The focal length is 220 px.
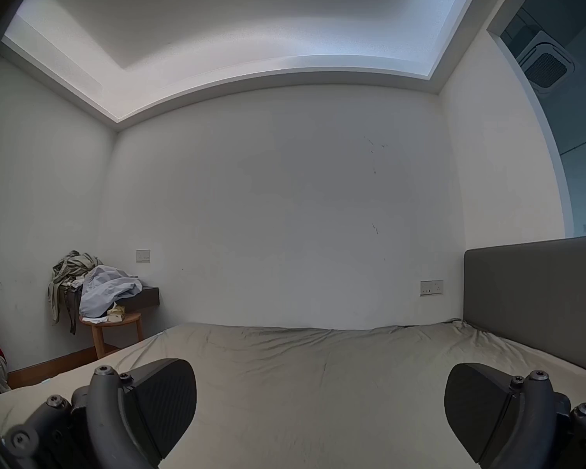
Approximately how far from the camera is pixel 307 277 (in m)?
1.36

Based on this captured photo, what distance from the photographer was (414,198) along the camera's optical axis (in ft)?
4.34

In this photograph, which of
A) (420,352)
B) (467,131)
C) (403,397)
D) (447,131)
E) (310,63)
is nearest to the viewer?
(403,397)

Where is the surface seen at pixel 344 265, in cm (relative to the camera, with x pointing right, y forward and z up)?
(31.5, 133.7, -19.4)

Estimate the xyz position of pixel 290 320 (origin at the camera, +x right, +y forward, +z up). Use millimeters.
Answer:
(-24, 1340, -543)

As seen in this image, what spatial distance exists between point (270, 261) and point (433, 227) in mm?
1102

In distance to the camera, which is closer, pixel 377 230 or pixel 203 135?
pixel 377 230

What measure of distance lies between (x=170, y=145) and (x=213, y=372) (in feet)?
5.83

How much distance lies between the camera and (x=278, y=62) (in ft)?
4.96

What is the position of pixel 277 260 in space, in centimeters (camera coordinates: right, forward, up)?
(-9.8, 140.4, -16.1)

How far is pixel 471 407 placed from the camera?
48 millimetres

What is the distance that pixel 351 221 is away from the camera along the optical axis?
136.8 centimetres

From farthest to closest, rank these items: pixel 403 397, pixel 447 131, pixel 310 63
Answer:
pixel 310 63
pixel 447 131
pixel 403 397

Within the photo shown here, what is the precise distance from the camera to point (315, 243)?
4.537 ft

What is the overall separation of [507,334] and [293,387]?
1075 mm

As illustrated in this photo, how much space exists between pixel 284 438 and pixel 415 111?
2.04m

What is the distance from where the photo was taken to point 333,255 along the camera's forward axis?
135.6cm

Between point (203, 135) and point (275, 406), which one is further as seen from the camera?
point (203, 135)

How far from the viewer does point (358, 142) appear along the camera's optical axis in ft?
4.69

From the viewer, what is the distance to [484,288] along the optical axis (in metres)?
0.92

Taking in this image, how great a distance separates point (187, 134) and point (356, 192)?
1.46 metres

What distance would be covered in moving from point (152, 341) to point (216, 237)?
2.592 ft

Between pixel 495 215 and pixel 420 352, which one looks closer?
pixel 420 352
